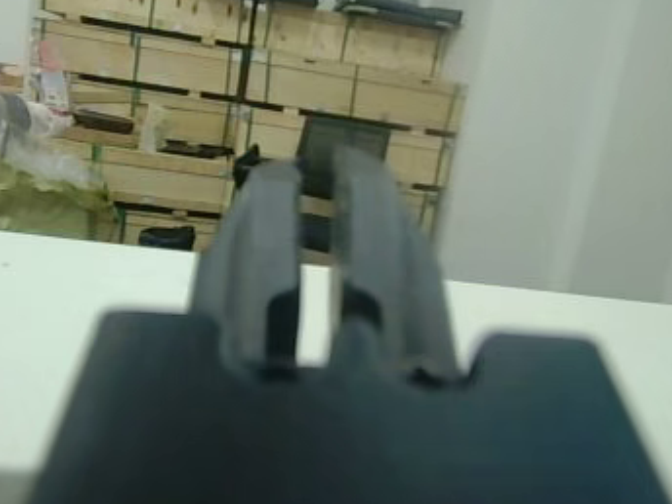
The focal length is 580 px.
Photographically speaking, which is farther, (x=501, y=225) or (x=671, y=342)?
(x=501, y=225)

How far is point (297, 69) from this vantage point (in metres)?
2.61

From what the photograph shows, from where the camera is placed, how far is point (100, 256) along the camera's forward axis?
0.60 metres

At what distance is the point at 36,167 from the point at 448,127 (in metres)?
1.80

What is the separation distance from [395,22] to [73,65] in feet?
4.89

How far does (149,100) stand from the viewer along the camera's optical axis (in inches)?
101.93

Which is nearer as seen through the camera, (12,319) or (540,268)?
(12,319)

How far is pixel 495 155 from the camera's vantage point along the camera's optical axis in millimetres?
2607

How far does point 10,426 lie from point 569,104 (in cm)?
267.5

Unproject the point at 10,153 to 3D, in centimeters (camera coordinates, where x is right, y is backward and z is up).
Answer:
(-131.5, -226.1, 39.8)

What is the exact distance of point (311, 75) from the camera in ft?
8.60

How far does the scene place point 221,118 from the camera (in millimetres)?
2631

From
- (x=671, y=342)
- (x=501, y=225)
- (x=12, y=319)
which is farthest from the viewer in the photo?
(x=501, y=225)

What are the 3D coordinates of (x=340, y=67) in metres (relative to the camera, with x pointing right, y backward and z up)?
(0.023, -2.611, 0.853)

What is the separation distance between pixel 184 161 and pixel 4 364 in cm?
237.0

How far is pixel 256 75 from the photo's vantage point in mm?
2601

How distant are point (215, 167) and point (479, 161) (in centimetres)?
120.9

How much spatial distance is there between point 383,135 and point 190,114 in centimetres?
90.0

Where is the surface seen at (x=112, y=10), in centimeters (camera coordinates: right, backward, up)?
(-100.3, -248.7, 108.2)

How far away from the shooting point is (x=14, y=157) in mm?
2252

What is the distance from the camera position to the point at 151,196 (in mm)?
2619

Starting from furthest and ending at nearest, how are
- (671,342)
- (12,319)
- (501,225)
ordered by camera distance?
(501,225) → (671,342) → (12,319)
